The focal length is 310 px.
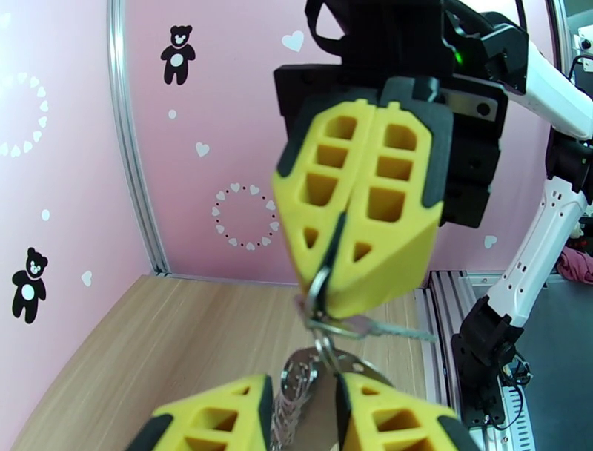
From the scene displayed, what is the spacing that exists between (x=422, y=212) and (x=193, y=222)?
75.8 cm

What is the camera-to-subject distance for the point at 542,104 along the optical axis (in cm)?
19.7

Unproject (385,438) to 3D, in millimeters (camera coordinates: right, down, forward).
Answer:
(19, 46, 56)

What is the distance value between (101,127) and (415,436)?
81.7 cm

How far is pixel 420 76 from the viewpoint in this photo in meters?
0.107

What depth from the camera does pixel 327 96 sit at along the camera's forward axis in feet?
0.353

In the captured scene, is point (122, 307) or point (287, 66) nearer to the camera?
point (287, 66)

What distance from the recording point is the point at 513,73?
156 millimetres

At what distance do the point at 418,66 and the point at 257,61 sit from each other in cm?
55.2

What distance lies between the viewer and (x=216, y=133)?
653 millimetres

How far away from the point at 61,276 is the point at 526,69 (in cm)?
79.7

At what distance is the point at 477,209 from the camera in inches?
5.11

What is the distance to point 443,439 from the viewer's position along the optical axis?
53mm

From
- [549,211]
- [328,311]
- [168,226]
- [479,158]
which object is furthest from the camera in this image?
[168,226]

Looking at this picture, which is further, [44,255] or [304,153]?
[44,255]

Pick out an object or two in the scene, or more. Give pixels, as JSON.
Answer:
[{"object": "keyring", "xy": [319, 285]}]

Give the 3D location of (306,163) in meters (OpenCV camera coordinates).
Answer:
(0.001, -0.021, 0.096)

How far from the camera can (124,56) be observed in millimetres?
588
